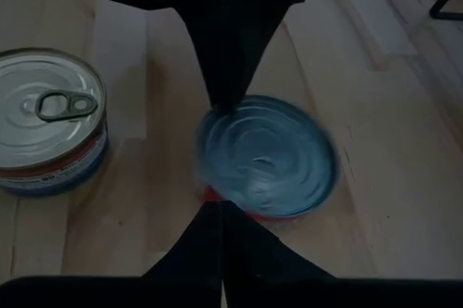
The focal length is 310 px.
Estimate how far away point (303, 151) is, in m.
0.182
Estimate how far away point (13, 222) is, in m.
0.172
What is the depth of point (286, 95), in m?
0.250
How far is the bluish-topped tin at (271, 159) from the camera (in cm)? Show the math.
True size ≈ 8.5 cm
Opposite edges: (203, 119), (330, 193)
Apparent size = sqrt((330 - 203)^2 + (193 - 119)^2) = 147 px
Depth = focal length * true size / apparent size = 310 * 8.5 / 147 = 17.9 cm
